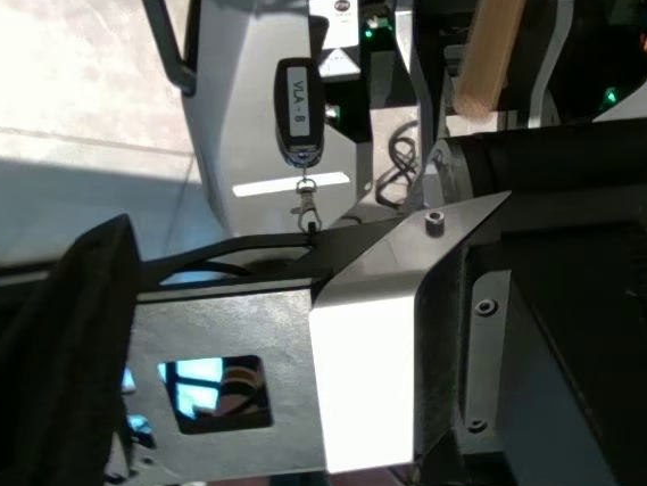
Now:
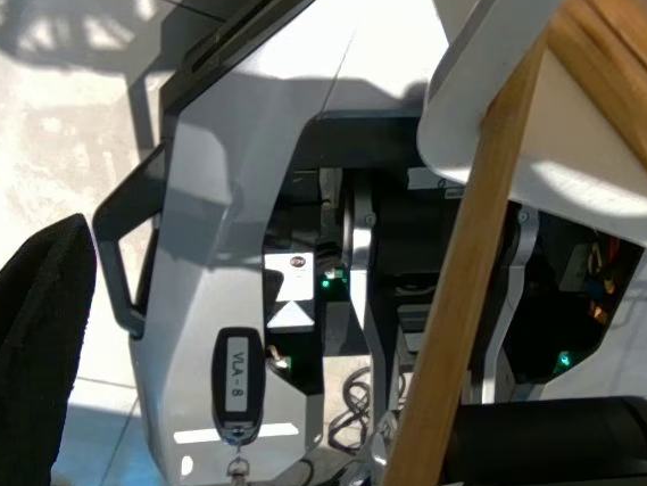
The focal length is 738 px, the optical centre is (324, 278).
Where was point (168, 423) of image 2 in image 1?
[227, 178]
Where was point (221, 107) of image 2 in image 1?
out of view
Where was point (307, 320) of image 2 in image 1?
[353, 68]
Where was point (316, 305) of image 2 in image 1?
[361, 53]
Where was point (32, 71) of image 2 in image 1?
out of view
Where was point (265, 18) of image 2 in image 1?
out of view
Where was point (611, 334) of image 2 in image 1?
out of view
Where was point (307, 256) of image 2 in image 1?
out of view
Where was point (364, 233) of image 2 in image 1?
out of view
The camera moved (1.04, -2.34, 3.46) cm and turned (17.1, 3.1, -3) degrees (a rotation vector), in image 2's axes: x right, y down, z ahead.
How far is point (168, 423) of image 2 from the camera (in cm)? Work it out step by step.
In image 1: (227, 178)
Lens distortion: small
With the camera's turn undone = (227, 178) rotated by (-17.1, -3.1, 3) degrees = (185, 394)
Parallax in y = 394 − 423 = -29 px
Pixels from centre = 394 − 278 = 116 px
Depth = (focal length × move down − pixels from centre × move ahead) / parallax = (738 × (-2.34) − 116 × 3.46) / (-29) = (-1726.92 − 401.36) / (-29) = -2128.28 / (-29) = 73.4 cm
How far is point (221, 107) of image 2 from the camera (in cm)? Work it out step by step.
In image 1: out of view, so can't triangulate
Depth by eye ≈ 51.1 cm
